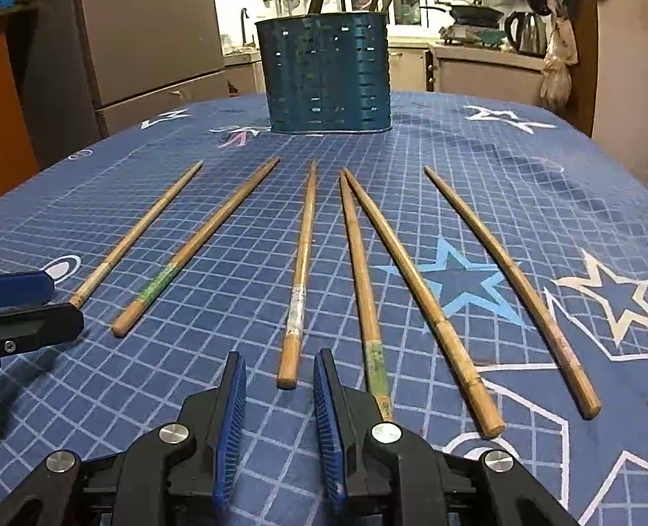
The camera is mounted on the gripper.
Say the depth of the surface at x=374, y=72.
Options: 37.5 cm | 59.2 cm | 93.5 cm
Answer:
37.5 cm
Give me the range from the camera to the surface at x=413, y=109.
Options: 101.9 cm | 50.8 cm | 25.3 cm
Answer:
50.8 cm
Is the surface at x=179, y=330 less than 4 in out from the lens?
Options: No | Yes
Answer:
No
